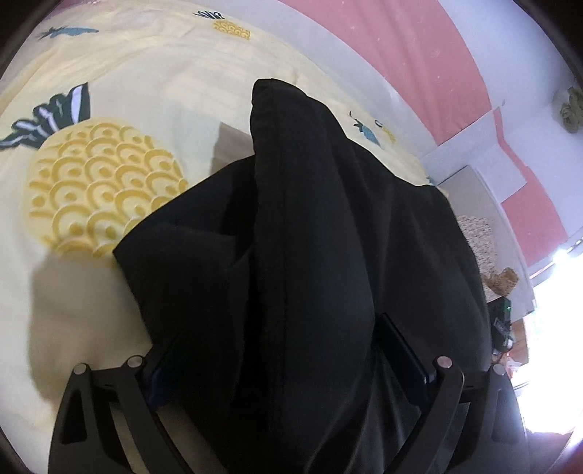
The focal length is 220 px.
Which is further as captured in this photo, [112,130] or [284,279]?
[112,130]

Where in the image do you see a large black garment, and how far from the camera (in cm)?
(313, 233), 8.5 cm

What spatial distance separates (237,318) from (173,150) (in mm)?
134

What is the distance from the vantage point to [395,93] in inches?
26.29

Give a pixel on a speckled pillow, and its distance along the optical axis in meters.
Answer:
(477, 237), 0.848 meters

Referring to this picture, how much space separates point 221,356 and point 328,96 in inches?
25.32

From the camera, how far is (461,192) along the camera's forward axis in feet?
3.397

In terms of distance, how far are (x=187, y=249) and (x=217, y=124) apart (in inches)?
6.25

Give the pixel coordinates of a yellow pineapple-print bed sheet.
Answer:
[109,91]

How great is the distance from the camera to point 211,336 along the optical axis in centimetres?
8.2

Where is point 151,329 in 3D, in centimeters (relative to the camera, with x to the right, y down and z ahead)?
(-6.1, 3.5, 8.2)

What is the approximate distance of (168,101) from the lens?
0.157 metres

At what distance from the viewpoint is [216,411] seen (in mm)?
77

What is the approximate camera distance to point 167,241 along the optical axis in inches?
3.59

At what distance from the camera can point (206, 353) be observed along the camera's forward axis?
0.267ft

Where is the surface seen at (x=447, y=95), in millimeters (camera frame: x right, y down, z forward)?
(718, -696, 631)

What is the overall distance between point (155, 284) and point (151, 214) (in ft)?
0.132

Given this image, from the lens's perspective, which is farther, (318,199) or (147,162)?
(147,162)

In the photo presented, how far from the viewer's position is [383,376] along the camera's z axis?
0.090 meters
